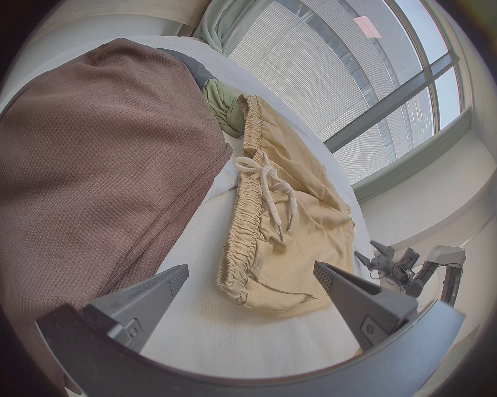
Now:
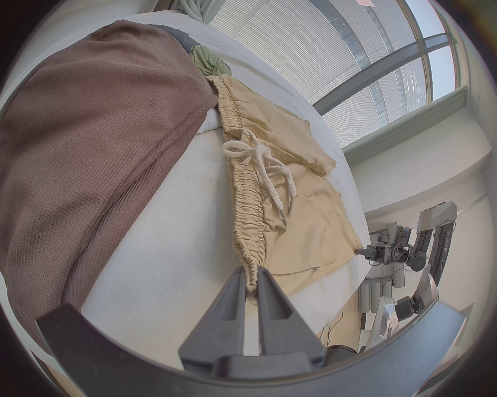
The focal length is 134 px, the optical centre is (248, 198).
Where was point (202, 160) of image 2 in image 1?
[204, 239]
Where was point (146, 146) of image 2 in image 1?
[129, 237]
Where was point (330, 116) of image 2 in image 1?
[340, 153]
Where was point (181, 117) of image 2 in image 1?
[178, 188]
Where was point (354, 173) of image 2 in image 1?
[362, 210]
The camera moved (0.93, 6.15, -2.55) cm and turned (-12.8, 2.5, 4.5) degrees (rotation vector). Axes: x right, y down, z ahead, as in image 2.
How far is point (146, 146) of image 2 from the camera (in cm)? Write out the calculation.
Same point in image 1: (129, 237)
Lens distortion: too large to triangulate
Depth by eye ≈ 9.5 cm
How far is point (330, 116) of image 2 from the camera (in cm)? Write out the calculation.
Same point in image 1: (340, 153)
Lens distortion: too large to triangulate
Depth by eye ≈ 124.1 cm
